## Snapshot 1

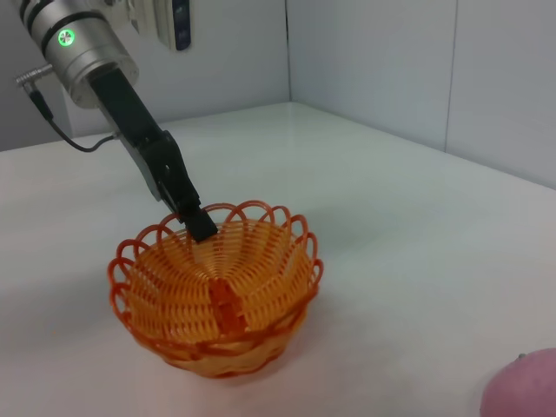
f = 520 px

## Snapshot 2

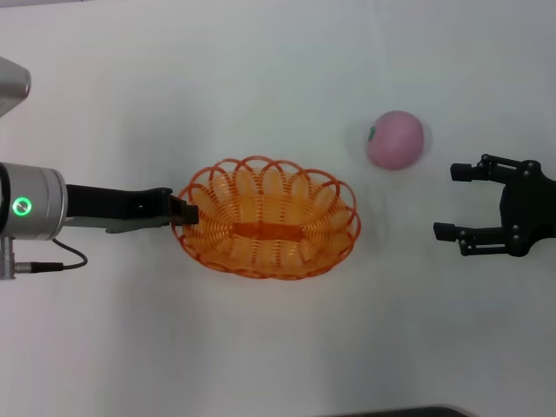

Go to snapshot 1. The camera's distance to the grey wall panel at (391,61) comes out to 76.8 cm.
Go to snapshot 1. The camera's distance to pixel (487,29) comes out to 60.7 cm.
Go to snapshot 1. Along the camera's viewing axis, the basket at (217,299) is 37.6 cm out.
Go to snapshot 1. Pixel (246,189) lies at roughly 62.5 cm from the camera.
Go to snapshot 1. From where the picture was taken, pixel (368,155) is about 71.8 cm away.
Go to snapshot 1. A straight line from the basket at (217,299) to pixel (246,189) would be 26.3 cm long.
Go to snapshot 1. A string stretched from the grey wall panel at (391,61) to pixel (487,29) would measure 17.9 cm.
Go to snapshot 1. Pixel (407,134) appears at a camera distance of 77.2 cm.
